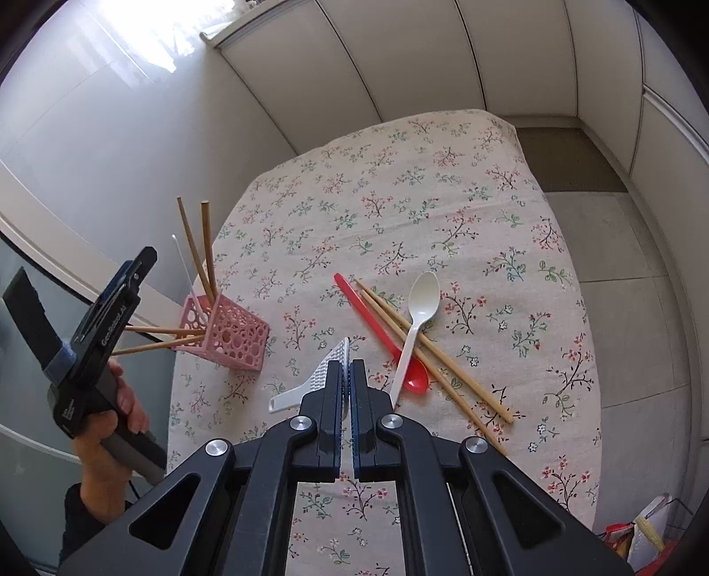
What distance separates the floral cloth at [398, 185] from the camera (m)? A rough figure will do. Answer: 0.39 meters
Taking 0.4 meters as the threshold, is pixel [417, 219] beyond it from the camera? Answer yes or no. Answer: no
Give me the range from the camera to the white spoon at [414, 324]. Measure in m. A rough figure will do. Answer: 0.27 meters
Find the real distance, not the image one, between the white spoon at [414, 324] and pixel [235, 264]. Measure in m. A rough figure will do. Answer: 0.36 meters
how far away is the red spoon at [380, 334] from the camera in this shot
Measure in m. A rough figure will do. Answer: 0.28 meters
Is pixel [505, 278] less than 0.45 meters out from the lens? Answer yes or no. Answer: yes
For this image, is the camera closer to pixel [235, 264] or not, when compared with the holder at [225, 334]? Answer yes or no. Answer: no
